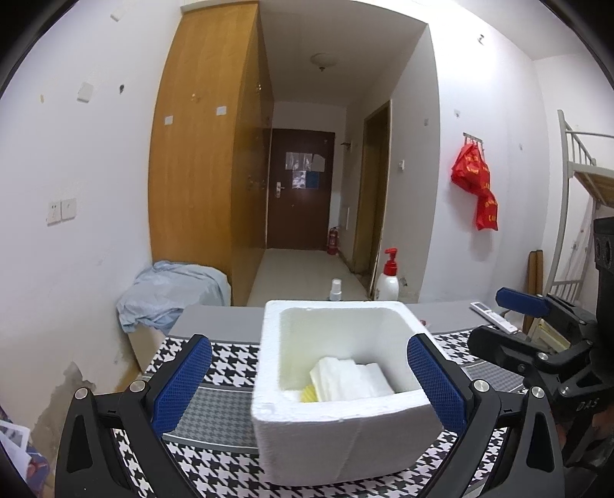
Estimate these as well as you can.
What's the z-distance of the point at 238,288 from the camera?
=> 173.9 cm.
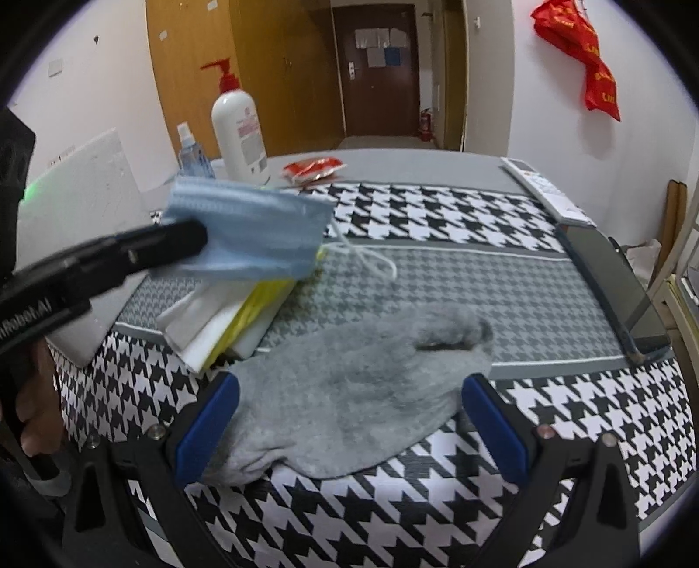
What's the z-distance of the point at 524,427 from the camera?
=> 6.5 cm.
